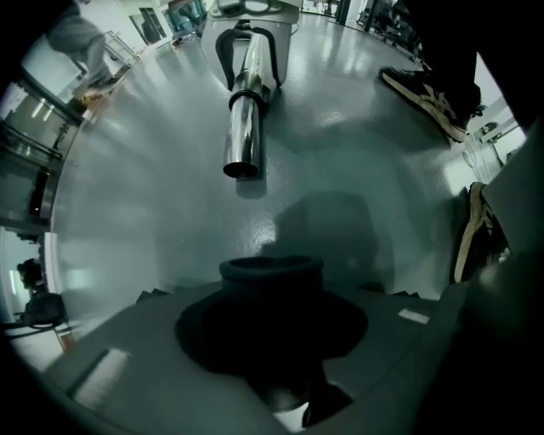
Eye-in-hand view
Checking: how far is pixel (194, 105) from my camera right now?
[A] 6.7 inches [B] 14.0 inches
[A]

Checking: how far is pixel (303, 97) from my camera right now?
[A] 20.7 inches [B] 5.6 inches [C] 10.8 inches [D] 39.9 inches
[B]

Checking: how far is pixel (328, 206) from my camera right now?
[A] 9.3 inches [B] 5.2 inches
[B]

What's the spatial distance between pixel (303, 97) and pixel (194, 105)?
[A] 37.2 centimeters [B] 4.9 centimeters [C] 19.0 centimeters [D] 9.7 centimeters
[C]

